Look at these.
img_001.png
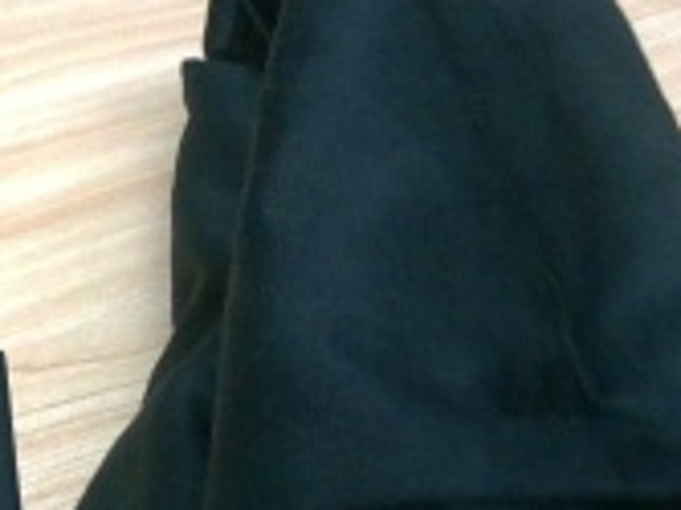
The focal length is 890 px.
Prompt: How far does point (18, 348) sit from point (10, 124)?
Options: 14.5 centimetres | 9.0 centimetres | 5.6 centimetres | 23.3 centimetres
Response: 9.0 centimetres

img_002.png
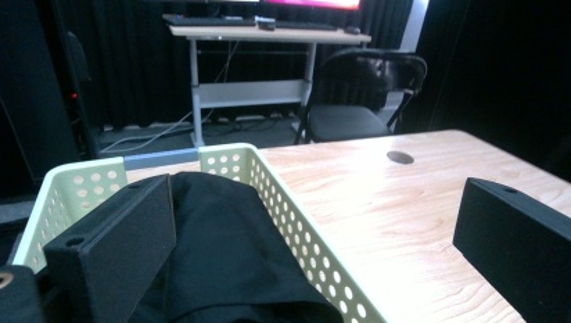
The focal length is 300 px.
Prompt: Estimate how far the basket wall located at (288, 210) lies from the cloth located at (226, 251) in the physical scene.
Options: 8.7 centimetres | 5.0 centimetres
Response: 8.7 centimetres

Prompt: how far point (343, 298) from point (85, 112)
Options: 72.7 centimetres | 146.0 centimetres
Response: 146.0 centimetres

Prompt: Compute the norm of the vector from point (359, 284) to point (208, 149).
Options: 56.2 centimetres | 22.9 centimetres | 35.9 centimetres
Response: 22.9 centimetres

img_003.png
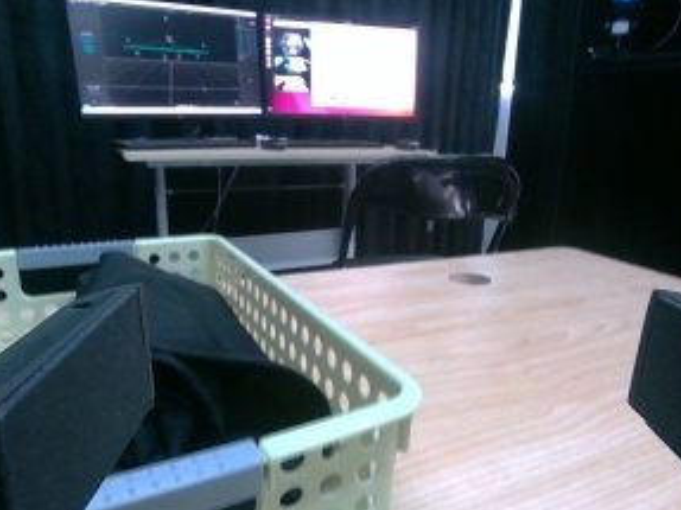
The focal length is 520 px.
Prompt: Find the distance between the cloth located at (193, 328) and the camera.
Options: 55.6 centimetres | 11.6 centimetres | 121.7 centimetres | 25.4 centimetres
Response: 25.4 centimetres

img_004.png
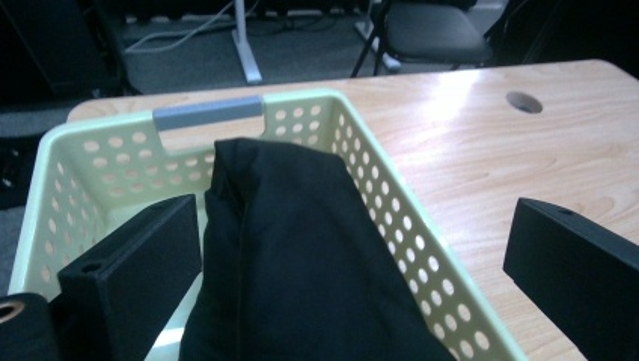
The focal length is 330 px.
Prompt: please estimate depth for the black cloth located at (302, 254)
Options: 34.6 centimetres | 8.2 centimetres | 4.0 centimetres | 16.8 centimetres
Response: 16.8 centimetres

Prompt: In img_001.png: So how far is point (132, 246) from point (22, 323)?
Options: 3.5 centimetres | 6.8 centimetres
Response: 3.5 centimetres

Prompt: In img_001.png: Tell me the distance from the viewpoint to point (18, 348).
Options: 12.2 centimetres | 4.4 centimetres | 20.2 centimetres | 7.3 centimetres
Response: 20.2 centimetres

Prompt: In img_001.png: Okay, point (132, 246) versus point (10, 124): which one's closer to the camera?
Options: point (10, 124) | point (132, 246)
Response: point (132, 246)

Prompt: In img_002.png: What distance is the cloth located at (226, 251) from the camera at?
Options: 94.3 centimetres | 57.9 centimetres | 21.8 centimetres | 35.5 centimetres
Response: 21.8 centimetres

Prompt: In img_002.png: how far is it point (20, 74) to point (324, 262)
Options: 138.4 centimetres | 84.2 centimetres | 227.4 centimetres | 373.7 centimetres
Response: 138.4 centimetres

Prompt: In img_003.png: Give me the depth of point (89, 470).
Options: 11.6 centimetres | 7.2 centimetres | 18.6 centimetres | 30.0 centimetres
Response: 7.2 centimetres

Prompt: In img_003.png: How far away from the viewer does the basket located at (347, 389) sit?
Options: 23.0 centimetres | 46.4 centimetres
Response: 23.0 centimetres

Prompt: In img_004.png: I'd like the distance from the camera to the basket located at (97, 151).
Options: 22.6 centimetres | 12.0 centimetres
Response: 22.6 centimetres

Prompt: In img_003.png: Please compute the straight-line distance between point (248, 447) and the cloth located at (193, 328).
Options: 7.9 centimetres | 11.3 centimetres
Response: 11.3 centimetres

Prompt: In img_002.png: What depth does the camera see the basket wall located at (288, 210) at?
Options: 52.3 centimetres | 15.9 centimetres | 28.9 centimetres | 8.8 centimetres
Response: 28.9 centimetres

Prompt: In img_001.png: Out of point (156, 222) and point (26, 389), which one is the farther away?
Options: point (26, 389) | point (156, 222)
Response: point (156, 222)

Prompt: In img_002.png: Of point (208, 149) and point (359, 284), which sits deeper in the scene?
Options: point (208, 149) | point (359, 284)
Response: point (208, 149)

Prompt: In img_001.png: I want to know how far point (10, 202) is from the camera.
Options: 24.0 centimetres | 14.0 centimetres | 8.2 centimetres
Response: 24.0 centimetres

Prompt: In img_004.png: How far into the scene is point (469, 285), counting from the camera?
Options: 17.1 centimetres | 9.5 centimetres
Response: 17.1 centimetres

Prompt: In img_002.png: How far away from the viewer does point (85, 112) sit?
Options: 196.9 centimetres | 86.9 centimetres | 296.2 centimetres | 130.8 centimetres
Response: 130.8 centimetres

